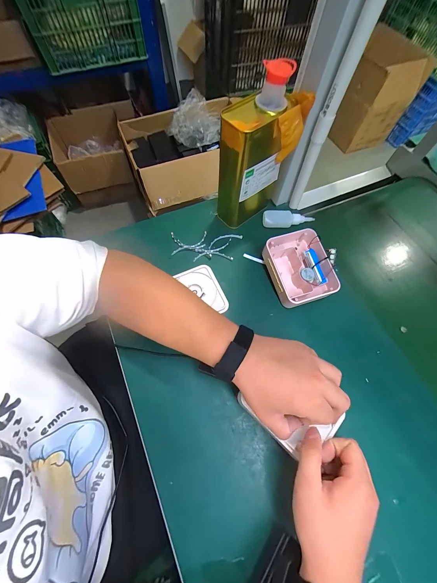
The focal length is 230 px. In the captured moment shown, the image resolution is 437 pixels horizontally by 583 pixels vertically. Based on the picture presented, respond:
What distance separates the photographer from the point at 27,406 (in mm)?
267

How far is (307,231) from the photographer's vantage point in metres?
0.43

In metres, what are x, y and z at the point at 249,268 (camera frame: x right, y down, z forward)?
(0.062, -0.044, 0.468)

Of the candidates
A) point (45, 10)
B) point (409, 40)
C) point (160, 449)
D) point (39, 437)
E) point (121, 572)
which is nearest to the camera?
point (39, 437)

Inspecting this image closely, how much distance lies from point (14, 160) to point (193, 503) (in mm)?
1176

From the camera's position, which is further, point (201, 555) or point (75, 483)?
point (75, 483)

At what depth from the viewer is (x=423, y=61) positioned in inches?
51.37

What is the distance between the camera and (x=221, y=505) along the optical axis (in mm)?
317

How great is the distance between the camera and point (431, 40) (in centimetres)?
138.7

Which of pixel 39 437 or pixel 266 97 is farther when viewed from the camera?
pixel 266 97

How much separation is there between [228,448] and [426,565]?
27.6 cm

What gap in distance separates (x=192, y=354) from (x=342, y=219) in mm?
525

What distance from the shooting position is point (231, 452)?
1.113 ft

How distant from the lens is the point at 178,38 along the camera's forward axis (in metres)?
1.41

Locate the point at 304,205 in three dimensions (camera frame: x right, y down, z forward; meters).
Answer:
(0.238, -0.237, 0.649)

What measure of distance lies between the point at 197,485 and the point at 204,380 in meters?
0.14

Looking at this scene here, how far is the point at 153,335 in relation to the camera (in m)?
0.31

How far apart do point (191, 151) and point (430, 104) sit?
1.54 m

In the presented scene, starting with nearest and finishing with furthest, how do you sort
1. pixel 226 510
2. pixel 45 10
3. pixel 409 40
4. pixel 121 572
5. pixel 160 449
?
pixel 226 510 < pixel 160 449 < pixel 121 572 < pixel 45 10 < pixel 409 40

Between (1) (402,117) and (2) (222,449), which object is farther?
(1) (402,117)

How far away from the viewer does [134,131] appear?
1.24m

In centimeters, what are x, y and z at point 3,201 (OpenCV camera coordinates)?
(-77.6, -32.3, 84.2)

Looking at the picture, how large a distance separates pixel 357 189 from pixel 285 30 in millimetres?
1025
